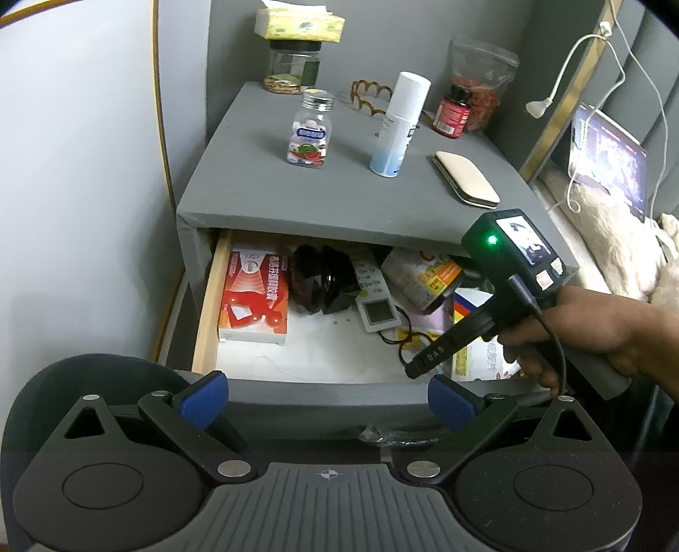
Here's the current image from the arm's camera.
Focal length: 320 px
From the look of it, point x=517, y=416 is 7.9 cm from the camera.
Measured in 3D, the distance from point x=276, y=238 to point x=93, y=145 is 25.5 cm.
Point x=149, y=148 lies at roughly 37.3 cm from the camera.
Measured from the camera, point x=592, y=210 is 36.9 cm away.
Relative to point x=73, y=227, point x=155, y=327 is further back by 26.4 cm.
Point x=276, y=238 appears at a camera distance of 38.8 cm.
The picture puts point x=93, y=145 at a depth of 23.5 cm.
